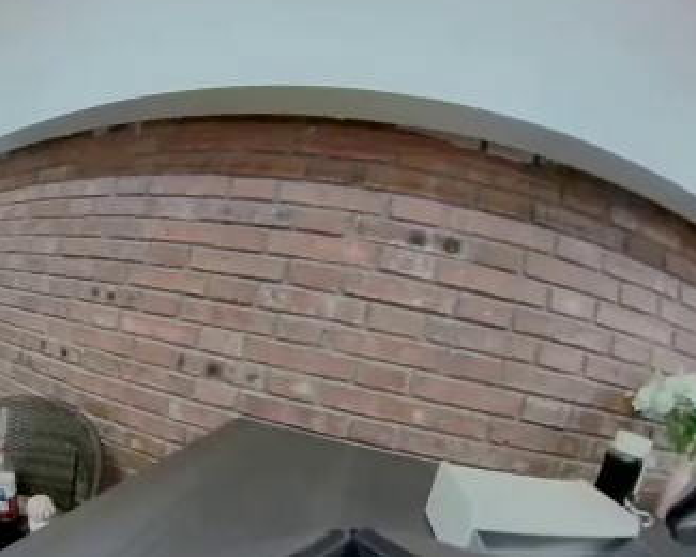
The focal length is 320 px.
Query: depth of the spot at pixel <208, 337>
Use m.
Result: 0.681 m
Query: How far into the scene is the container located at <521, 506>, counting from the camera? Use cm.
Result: 28.9 cm
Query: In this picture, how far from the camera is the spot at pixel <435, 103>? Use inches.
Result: 22.9 in
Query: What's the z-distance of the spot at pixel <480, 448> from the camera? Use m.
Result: 0.575 m
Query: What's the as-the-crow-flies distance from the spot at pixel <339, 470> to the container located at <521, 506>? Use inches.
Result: 11.4 in
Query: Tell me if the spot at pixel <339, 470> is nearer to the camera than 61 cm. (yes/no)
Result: Yes
